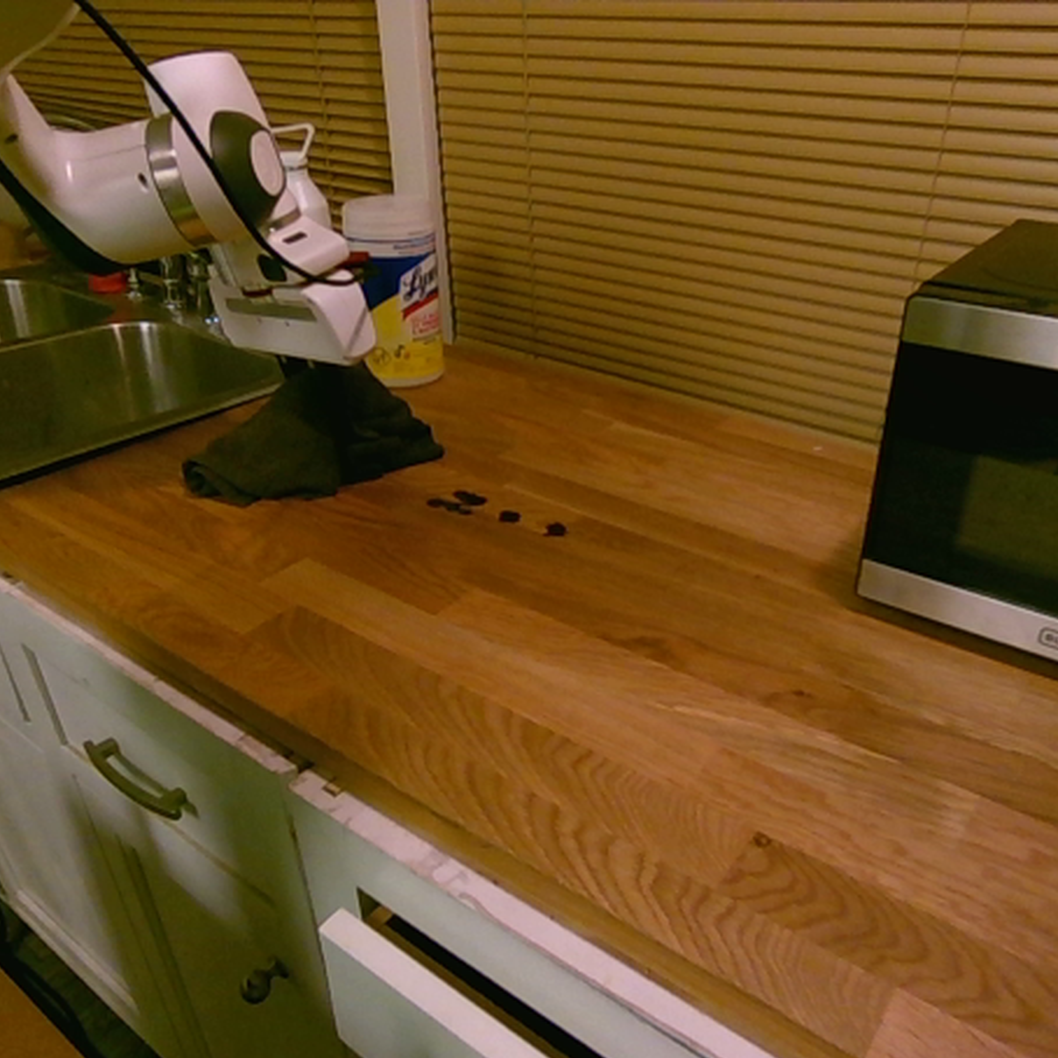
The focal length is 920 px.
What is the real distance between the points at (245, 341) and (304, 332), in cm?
11.2
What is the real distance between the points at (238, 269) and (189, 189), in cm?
12.5
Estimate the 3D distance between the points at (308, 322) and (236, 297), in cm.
11.1
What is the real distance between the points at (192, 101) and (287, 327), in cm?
20.2
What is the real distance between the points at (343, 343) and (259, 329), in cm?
12.8
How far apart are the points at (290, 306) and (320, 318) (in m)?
0.055
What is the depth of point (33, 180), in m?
0.629
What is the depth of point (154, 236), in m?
0.685
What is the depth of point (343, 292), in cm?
78.6
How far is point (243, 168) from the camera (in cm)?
67.2
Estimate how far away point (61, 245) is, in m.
0.678
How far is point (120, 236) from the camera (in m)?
0.680
